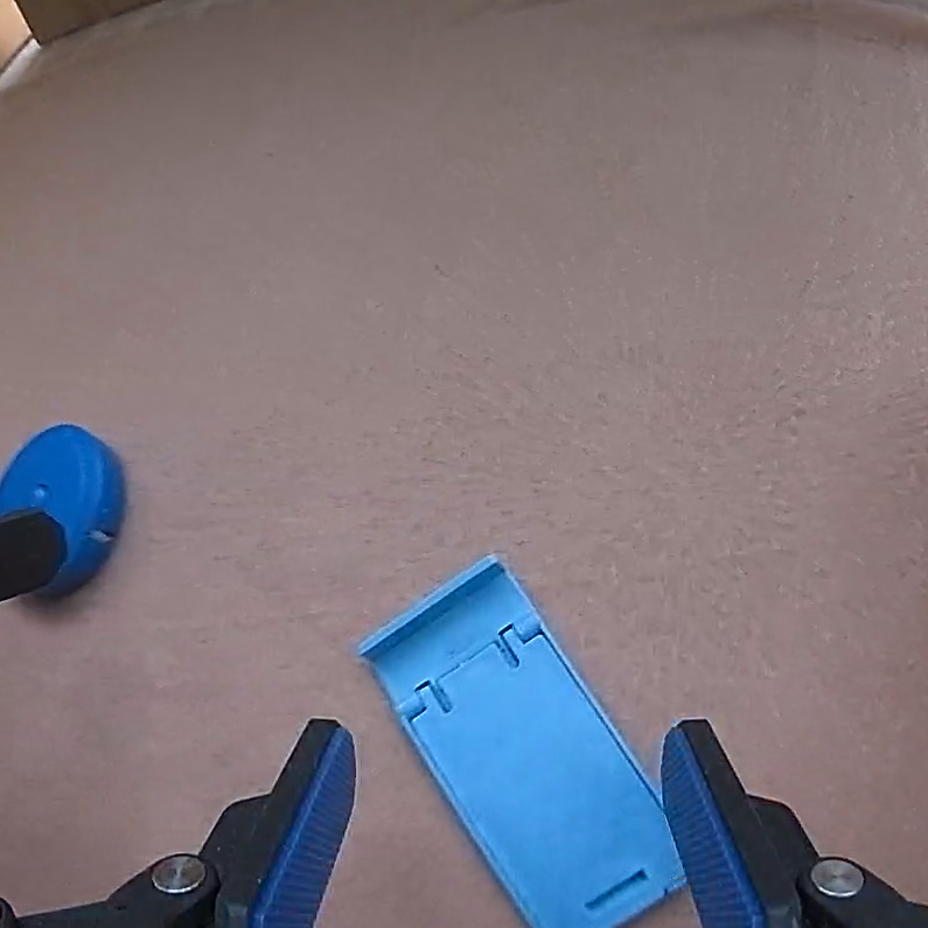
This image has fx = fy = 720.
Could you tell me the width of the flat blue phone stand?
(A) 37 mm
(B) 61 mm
A
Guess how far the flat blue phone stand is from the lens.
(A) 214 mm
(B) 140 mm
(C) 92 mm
B
